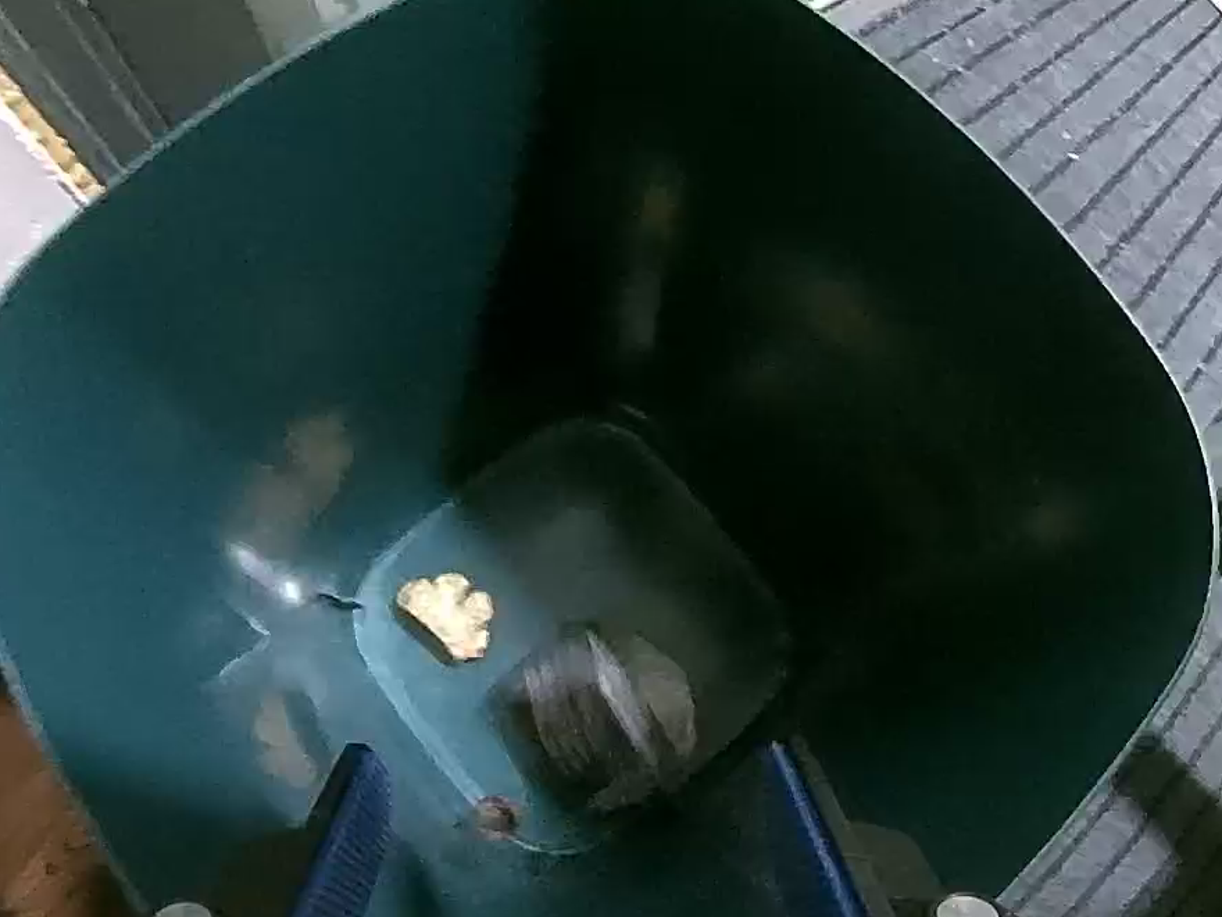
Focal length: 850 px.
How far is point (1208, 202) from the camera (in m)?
0.477
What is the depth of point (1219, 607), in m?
0.415
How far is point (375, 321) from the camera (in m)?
0.271
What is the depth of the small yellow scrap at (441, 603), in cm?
40.8
